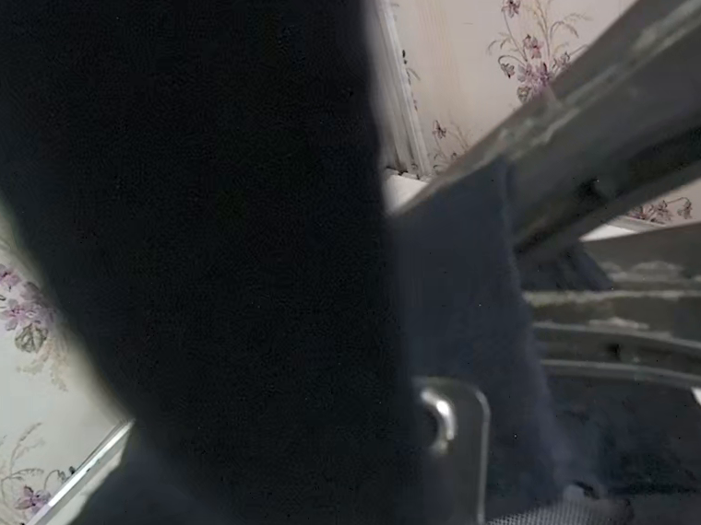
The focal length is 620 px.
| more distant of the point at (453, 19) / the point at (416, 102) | point at (416, 102) |
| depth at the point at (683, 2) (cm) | 6.5 |
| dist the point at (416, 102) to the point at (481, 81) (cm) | 10.9 |
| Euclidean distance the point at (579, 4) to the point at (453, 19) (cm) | 15.3 |
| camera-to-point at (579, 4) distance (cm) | 58.6 |
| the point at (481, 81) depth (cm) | 71.8 |
